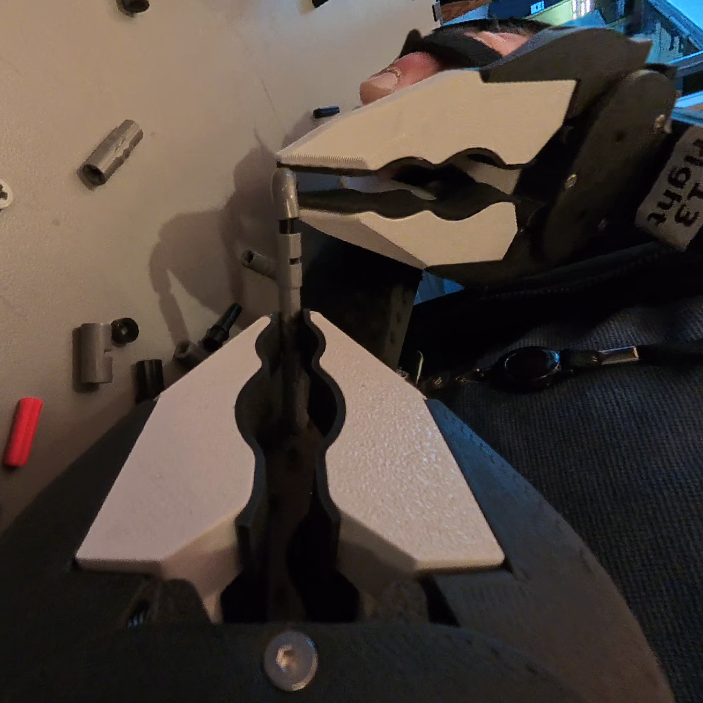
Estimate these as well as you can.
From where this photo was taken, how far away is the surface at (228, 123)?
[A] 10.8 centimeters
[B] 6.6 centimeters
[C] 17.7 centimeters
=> [C]
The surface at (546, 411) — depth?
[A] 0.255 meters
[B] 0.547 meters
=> [A]
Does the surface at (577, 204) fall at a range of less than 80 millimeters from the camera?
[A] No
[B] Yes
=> [A]
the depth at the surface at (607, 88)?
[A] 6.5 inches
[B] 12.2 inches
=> [A]
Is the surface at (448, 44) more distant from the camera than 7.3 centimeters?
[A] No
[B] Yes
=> [B]
